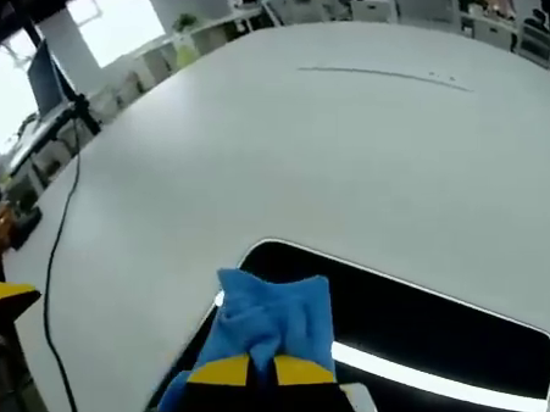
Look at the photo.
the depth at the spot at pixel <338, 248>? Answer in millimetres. Its depth is about 167mm.
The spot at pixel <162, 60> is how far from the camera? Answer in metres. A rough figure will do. Estimated at 3.76m.
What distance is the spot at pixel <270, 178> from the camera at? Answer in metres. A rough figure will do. Maybe 0.23m.
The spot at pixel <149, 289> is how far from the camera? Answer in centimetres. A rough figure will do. Approximately 18cm.
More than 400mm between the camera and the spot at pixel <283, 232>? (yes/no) no
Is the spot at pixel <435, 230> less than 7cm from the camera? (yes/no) no
